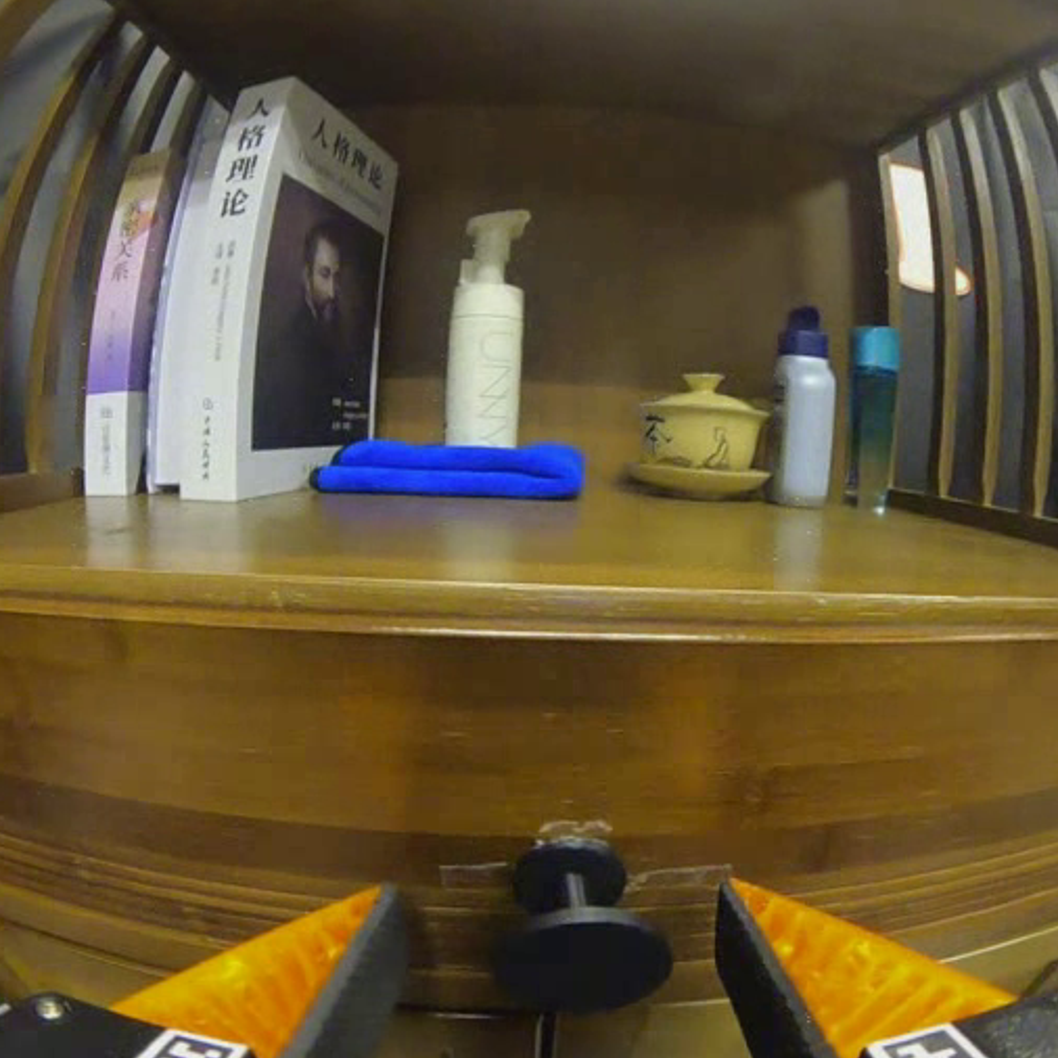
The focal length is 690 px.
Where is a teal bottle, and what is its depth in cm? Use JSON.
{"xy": [870, 402], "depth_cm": 39.2}
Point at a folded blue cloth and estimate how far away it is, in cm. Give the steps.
Pixel: (450, 471)
Edge pixels: (323, 467), (582, 471)
Span in the image = sqrt((582 - 323)**2 + (471 - 467)**2) = 259 px
True span ~ 12.8 cm
Distance = focal length * true span / span in the image = 690 * 12.8 / 259 = 34.1 cm
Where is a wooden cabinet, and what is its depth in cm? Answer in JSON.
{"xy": [542, 705], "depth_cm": 13.8}
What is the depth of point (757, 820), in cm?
14.8
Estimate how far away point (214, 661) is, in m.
0.131
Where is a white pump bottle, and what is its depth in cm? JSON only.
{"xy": [488, 339], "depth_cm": 35.2}
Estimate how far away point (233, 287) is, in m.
0.253
